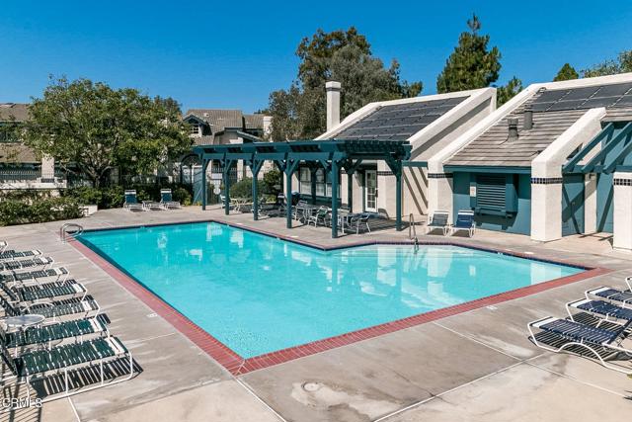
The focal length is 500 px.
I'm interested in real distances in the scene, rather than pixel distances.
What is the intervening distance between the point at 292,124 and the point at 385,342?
31032 mm

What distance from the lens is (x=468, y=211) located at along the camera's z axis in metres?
19.1

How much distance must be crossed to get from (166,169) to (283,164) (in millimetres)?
11404

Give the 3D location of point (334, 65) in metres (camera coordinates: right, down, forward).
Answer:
(1.64, -13.01, 45.03)

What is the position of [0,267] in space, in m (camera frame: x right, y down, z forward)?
(-7.79, 1.39, 12.41)

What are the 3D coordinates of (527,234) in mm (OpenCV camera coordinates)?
(7616, 852, 18062)

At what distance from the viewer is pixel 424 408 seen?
5.75 meters

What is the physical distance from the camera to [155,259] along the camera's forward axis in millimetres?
16828

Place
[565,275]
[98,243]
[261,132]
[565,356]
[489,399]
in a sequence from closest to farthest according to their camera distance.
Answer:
[489,399] < [565,356] < [565,275] < [98,243] < [261,132]

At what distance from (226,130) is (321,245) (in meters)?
36.2

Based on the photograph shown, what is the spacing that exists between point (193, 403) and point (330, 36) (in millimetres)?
56327

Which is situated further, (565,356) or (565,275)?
(565,275)

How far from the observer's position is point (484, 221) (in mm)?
19703

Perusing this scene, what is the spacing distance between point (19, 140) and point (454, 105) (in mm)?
25478

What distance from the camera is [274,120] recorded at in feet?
127

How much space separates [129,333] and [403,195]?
16.8 metres

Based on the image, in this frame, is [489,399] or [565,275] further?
[565,275]

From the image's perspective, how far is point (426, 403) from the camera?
5.88 meters

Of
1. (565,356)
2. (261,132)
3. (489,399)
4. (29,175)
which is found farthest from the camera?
(261,132)

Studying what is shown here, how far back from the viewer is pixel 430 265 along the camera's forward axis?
15164mm

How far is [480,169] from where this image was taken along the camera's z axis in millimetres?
18688

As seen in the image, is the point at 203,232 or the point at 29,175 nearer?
the point at 203,232

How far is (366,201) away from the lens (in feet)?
82.4
